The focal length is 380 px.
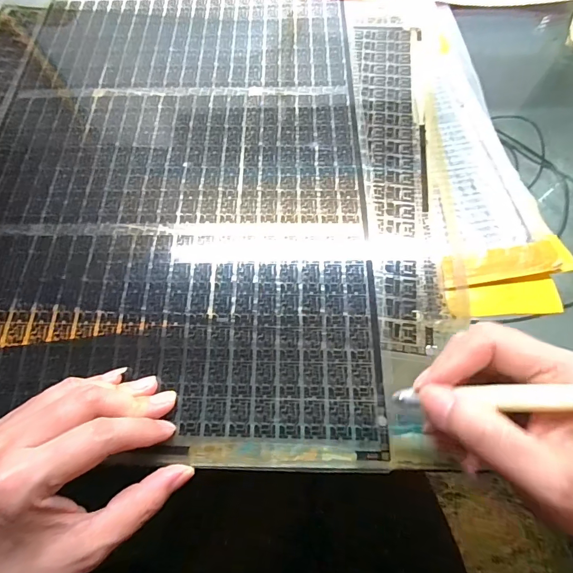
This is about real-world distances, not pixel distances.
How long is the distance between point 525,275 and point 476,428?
13.9cm

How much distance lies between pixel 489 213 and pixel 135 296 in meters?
0.260

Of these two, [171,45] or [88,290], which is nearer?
[88,290]

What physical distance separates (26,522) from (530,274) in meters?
0.316

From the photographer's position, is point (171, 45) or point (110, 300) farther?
point (171, 45)

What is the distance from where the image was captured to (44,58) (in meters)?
0.336

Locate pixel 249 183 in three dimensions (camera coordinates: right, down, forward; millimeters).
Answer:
(-29, -80, 287)

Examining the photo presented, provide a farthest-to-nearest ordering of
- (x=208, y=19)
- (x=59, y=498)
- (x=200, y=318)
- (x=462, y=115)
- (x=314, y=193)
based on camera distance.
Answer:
(x=208, y=19) → (x=462, y=115) → (x=314, y=193) → (x=200, y=318) → (x=59, y=498)

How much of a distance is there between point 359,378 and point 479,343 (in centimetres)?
7.7

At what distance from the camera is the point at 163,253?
26.5cm

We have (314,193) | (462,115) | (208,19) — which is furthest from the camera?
(208,19)

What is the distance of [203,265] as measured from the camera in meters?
0.262

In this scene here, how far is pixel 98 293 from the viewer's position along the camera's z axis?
25.5 centimetres

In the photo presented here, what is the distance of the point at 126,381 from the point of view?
0.240 m

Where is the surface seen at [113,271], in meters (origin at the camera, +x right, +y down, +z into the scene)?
(-0.122, -0.011, 0.260)

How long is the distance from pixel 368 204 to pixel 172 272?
0.151 meters

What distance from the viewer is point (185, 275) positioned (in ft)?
0.852

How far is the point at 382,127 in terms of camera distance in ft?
1.018

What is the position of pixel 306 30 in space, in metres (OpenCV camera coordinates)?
(0.019, -0.252, 0.353)

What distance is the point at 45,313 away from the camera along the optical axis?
25.0 cm

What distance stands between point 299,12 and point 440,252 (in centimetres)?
28.5

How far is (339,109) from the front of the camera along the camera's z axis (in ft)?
1.039
